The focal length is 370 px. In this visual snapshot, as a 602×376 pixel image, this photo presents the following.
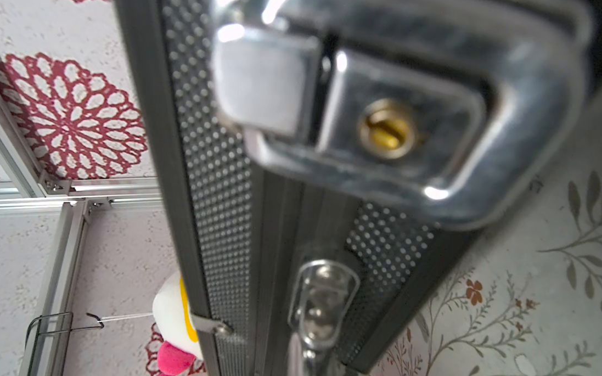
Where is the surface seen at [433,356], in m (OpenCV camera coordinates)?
(0.091, 0.108, 0.245)

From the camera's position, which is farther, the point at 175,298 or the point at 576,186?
the point at 175,298

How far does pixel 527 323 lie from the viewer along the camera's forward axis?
0.165 m

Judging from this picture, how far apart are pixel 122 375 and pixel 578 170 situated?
51.8 centimetres

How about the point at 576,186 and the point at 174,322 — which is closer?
the point at 576,186

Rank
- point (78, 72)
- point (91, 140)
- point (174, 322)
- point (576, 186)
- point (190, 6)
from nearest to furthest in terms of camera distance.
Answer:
point (190, 6)
point (576, 186)
point (174, 322)
point (78, 72)
point (91, 140)

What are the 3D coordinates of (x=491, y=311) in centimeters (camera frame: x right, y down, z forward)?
(10.0, 6.0, 18.8)

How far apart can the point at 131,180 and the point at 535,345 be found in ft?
1.929

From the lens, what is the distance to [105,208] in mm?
599

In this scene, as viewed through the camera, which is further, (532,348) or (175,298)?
(175,298)

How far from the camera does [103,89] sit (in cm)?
48.8

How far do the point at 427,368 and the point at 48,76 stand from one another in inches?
20.29

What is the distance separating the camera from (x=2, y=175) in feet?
1.834

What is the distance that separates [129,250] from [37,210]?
155mm

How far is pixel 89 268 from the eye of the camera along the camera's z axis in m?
0.538

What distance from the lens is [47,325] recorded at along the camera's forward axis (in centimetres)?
45.6

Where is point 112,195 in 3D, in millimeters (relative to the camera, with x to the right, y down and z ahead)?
(-299, 13, 590)

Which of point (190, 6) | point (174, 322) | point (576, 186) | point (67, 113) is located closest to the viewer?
point (190, 6)

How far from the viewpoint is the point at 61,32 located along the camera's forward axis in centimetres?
43.2

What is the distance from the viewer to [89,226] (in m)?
0.577

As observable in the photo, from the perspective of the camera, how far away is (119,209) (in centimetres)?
60.3

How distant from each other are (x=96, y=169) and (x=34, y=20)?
8.68 inches

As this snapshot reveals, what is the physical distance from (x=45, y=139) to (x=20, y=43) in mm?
138
